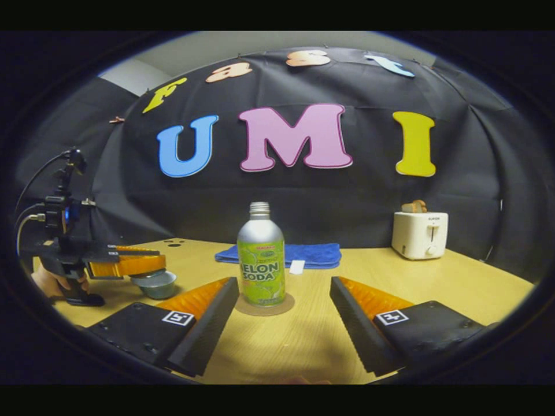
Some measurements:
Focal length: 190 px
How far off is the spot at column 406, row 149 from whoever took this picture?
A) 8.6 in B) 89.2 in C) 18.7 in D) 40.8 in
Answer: C
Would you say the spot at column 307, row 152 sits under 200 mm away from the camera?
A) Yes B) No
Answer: B
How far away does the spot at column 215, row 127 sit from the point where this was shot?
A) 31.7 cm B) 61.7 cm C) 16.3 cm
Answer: B
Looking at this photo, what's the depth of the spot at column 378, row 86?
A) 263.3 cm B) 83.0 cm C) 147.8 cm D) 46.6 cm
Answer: D
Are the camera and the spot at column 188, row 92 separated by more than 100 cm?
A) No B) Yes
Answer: A
